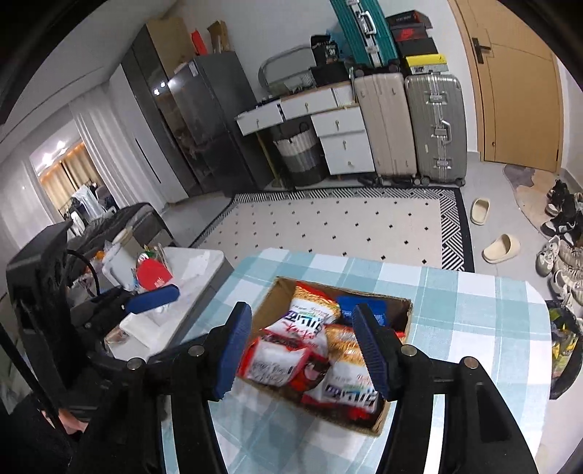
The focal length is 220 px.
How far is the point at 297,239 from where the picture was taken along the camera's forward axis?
147.5 cm

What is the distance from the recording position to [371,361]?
89 millimetres

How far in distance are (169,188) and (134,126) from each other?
1.248 meters

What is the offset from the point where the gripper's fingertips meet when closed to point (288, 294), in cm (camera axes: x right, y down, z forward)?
(-2.3, 3.1, 23.2)

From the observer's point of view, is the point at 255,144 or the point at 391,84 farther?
the point at 255,144

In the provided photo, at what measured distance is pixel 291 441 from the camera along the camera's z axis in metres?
0.280

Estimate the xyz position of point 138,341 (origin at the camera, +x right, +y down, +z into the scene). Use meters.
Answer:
(-0.638, 0.347, 0.650)

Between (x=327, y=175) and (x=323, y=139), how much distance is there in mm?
430

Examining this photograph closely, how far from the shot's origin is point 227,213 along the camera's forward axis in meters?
2.168

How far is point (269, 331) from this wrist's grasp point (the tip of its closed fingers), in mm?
156

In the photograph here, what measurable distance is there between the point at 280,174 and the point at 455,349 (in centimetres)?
219.5

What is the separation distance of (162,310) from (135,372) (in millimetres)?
887

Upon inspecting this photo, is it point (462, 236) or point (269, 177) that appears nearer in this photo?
point (462, 236)

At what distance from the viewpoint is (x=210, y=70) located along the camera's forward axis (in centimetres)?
142.7

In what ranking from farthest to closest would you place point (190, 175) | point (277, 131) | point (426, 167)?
point (190, 175) → point (277, 131) → point (426, 167)

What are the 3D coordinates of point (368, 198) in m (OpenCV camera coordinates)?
(0.473, -0.384, 1.515)

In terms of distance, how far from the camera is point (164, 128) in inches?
85.93

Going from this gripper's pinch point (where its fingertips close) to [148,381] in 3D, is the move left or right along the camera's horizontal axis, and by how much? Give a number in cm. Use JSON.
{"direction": "left", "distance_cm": 5.9}

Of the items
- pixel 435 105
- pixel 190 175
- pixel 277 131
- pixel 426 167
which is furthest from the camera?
pixel 190 175

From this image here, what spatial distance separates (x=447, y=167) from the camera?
1.230m

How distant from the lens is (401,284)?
39.7cm

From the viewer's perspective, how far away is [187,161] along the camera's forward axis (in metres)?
2.489

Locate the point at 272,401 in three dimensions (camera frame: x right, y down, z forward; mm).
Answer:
(-55, 274, 346)

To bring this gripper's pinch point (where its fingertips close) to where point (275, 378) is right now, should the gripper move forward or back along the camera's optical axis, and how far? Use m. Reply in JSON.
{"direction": "forward", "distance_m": 0.101}

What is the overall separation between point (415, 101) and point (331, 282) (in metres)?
1.308

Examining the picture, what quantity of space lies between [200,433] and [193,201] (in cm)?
335.9
